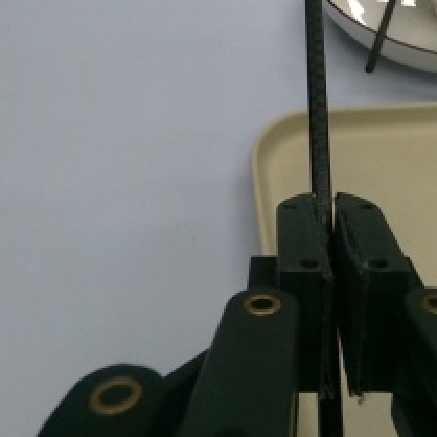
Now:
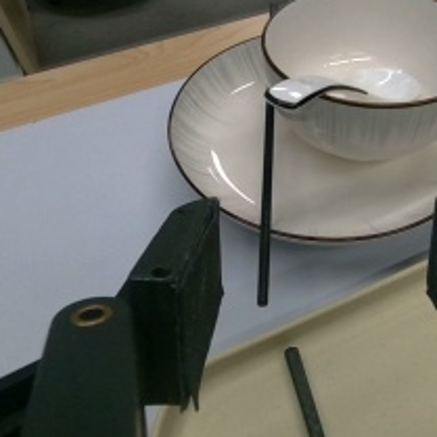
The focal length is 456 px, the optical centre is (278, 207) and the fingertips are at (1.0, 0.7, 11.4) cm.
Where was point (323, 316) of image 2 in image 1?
[411, 110]
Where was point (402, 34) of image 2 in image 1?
out of view
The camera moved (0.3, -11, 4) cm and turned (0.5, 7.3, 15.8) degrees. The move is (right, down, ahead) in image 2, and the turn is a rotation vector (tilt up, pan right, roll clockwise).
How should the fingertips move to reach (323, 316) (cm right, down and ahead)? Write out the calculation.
Match in image 1: (411, 110)
Lens distortion: small
With the camera's turn undone = (411, 110) rotated by (-0.5, -7.3, -15.8) degrees = (321, 93)
Shift in y = 93 - 316 = -223 px
Pixels from centre = 93 - 207 = -114 px
Depth = (focal length * move down - pixels from centre * move ahead) / shift = (456 * (-11) - (-114) * 4) / (-223) = (-5016 - (-456)) / (-223) = -4560 / (-223) = 20.4 cm
Right of the camera = (x - centre x) * depth / focal length = (323 - 278) * 20.4 / 456 = 2.0 cm
Down from the camera = (y - centre y) * depth / focal length = (316 - 207) * 20.4 / 456 = 4.9 cm
From the fingertips = (right, down, depth) - fingertips = (2.0, 4.9, 20.4) - (1.0, 0.7, 11.4) = (1.0, 4.2, 9.0) cm
Between the fingers? no
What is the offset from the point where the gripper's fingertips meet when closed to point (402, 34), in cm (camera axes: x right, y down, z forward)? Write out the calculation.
Match in image 1: out of view, so can't triangulate
Estimated depth ≈ 26.9 cm
Right of the camera = (x - centre x) * depth / focal length = (402 - 278) * 26.9 / 456 = 7.3 cm
Down from the camera = (y - centre y) * depth / focal length = (34 - 207) * 26.9 / 456 = -10.2 cm
From the fingertips = (right, down, depth) - fingertips = (7.3, -10.2, 26.9) - (1.0, 0.7, 11.4) = (6.3, -10.9, 15.5) cm
Between the fingers? no
